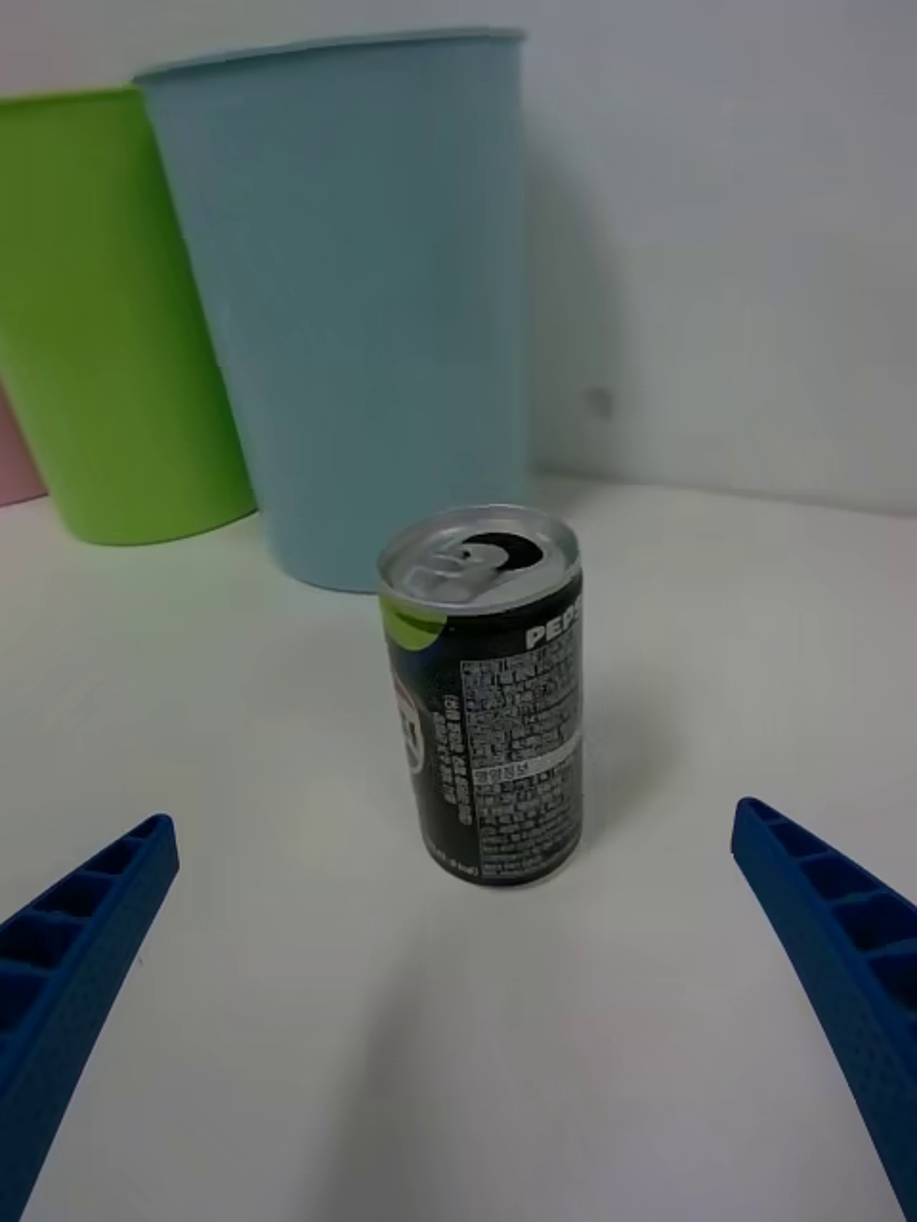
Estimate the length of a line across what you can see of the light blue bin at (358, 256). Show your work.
True size ≈ 14.1 cm
Edge pixels: (210, 328), (522, 298)
Size in the image = sqrt((522 - 210)^2 + (328 - 298)^2) = 313 px
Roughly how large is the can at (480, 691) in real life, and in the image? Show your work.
True size ≈ 11.1 cm
Edge pixels: (480, 506), (480, 883)
Size in the image = 883 - 506 = 377 px
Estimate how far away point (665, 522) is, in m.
0.413
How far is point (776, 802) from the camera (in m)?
0.243
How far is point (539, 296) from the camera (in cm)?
42.7
